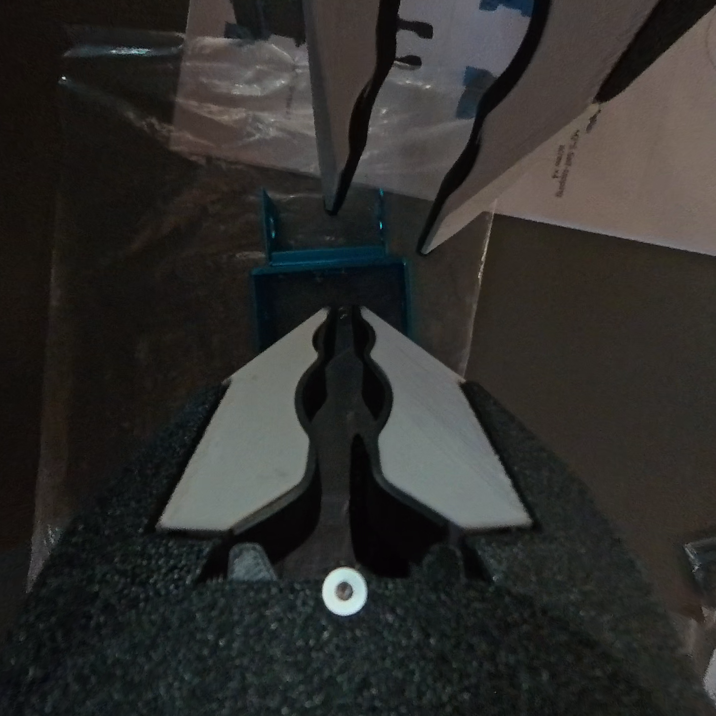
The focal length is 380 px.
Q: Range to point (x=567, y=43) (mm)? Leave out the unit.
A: 83
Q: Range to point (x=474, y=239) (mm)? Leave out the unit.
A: 152
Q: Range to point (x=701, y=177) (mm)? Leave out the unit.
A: 147
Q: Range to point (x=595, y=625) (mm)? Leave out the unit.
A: 53
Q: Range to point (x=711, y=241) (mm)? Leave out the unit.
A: 150
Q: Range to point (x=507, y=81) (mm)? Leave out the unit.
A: 95
